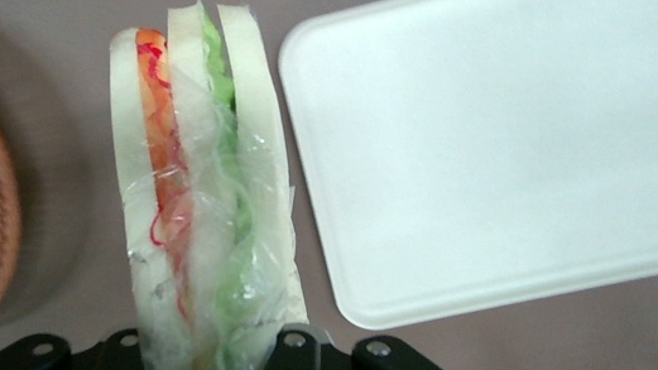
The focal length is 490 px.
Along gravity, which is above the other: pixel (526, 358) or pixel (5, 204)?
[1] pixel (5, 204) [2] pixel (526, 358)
1

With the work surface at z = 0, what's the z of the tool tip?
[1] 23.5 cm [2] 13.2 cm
1

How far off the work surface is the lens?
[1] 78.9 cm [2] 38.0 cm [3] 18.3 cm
2

